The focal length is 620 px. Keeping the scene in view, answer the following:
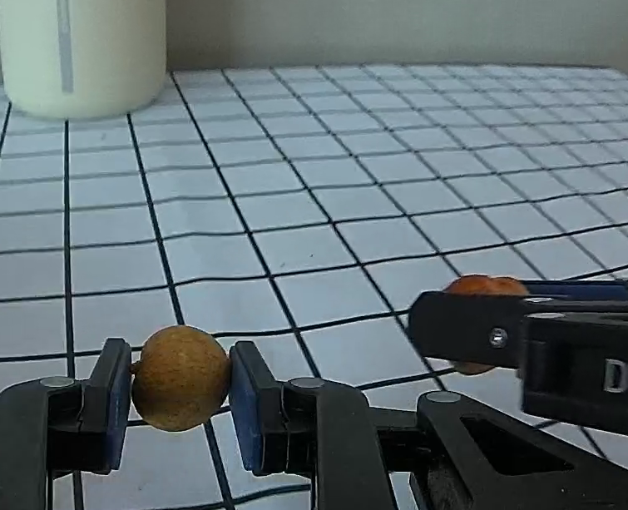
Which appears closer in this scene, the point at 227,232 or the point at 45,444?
the point at 45,444

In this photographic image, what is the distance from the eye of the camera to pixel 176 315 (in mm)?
266

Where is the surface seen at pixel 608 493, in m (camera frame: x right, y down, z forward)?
(0.040, 0.031, 0.072)

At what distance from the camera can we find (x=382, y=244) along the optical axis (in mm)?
334

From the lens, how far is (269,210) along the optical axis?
1.152ft

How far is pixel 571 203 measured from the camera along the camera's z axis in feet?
1.306

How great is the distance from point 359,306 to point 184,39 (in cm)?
38.5

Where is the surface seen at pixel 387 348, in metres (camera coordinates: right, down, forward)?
(0.032, 0.040, 0.264)

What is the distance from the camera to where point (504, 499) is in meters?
0.072

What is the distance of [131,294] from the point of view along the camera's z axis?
27.4cm

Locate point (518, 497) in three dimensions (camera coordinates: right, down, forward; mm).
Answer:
(27, 30, 72)

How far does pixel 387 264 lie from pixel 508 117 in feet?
0.908

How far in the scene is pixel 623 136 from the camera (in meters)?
0.521

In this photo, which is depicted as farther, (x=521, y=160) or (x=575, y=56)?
(x=575, y=56)

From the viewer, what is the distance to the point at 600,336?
100 mm

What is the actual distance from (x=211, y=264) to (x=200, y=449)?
115mm

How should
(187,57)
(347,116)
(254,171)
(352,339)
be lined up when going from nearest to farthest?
(352,339), (254,171), (347,116), (187,57)

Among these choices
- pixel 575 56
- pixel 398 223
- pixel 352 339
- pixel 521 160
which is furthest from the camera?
pixel 575 56

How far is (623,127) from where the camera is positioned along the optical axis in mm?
541

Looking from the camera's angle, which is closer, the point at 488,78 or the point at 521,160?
the point at 521,160

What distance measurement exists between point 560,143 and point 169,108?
1.060 ft

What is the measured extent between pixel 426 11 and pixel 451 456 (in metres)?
0.631

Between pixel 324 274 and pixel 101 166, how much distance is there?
0.170 meters
